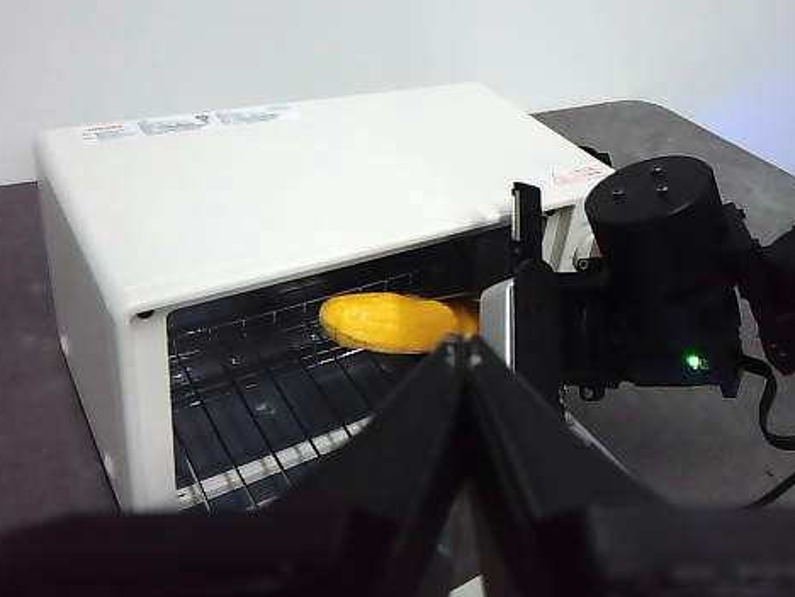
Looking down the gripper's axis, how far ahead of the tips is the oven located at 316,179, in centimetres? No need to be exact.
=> 36 cm
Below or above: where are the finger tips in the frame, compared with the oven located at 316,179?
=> below
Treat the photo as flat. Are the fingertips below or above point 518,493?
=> above
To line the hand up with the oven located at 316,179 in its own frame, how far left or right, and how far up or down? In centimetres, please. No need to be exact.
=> 9 cm left / 8 cm down
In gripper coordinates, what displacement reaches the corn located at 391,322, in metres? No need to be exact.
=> 0.04 m left / 0.15 m down / 0.30 m forward
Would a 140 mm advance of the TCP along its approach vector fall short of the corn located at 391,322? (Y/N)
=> Y
